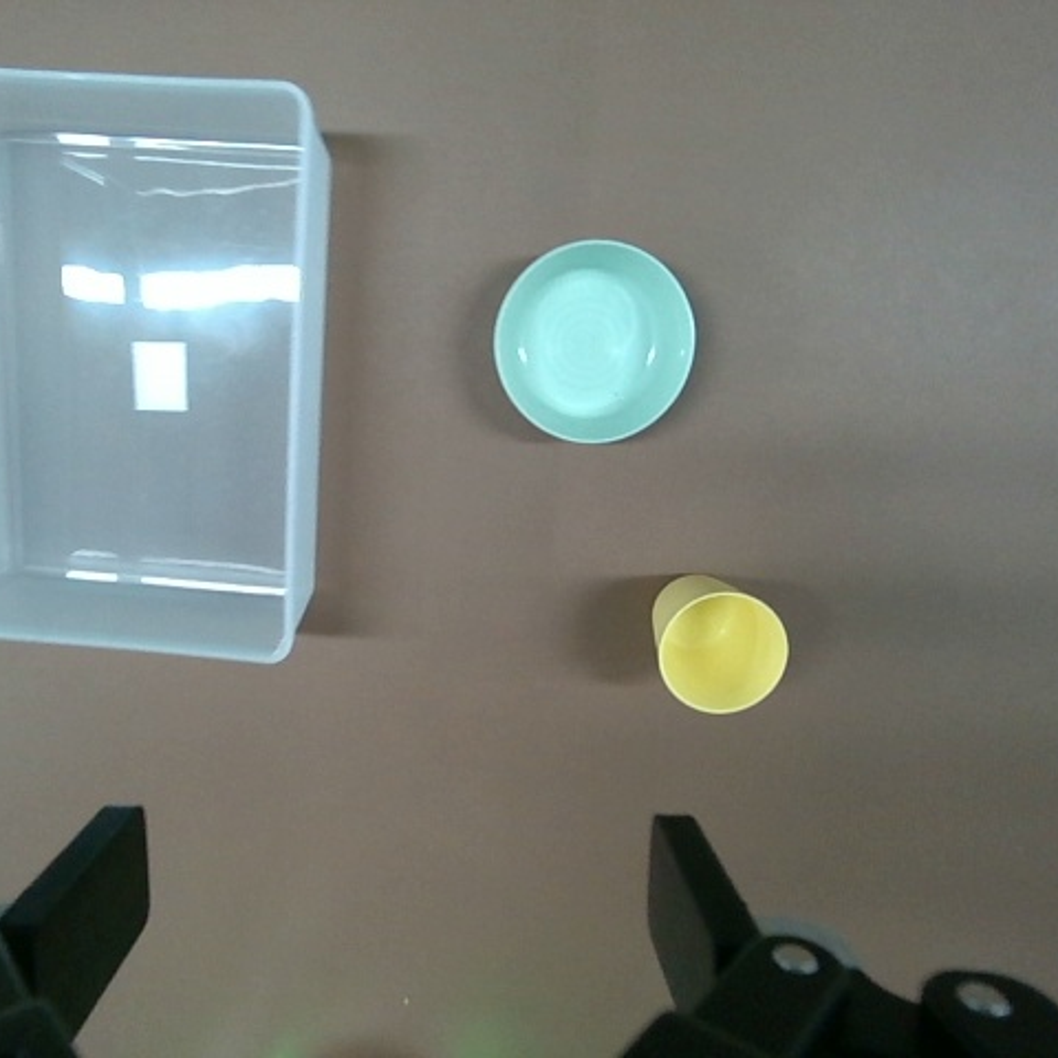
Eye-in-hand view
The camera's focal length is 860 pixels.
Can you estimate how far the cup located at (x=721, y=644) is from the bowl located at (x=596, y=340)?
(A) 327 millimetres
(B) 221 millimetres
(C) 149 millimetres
B
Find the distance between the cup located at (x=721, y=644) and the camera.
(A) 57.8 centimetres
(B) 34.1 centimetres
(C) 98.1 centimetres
A
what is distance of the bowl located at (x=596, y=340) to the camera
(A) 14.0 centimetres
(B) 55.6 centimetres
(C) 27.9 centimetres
B
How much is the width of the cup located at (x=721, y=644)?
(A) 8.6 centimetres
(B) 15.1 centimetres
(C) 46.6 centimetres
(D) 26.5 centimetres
A
